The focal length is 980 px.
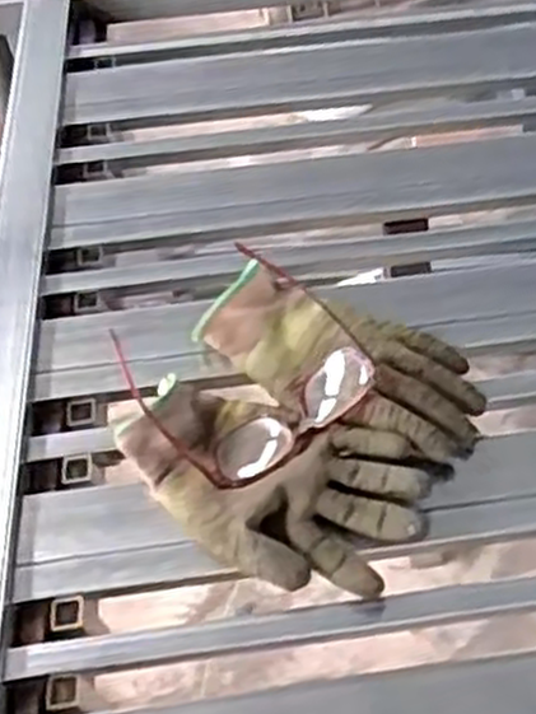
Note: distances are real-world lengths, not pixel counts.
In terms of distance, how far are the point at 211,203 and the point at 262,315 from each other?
0.173 metres

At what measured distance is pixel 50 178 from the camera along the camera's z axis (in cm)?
97.3

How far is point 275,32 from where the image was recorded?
3.499 feet

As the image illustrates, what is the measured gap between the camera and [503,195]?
89.3 cm

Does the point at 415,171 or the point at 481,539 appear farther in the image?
the point at 415,171

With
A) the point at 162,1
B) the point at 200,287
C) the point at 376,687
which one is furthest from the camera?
the point at 162,1

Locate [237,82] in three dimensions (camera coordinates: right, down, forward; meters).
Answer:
(-0.033, -0.292, 1.028)

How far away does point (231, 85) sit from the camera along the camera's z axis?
1025mm

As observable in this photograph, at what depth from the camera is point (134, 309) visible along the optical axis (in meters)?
0.872

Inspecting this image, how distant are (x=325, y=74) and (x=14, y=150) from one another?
327 millimetres

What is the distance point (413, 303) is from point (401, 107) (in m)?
0.250

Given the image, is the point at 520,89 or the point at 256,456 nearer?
the point at 256,456

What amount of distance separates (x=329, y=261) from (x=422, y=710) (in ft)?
1.275

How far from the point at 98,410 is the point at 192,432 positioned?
95 millimetres

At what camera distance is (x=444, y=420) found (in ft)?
2.441

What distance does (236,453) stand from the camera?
76.7 centimetres

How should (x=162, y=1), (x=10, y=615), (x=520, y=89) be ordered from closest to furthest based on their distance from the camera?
(x=10, y=615) → (x=520, y=89) → (x=162, y=1)

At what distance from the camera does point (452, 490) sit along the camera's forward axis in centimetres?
75.7

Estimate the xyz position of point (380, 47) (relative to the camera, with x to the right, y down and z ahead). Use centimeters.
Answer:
(12.1, -33.7, 103.7)

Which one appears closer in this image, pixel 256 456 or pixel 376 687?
pixel 376 687

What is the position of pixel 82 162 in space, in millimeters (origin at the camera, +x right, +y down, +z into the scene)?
(-184, -194, 981)

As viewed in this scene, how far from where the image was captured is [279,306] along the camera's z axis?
0.818 meters

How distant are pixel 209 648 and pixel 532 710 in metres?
0.219
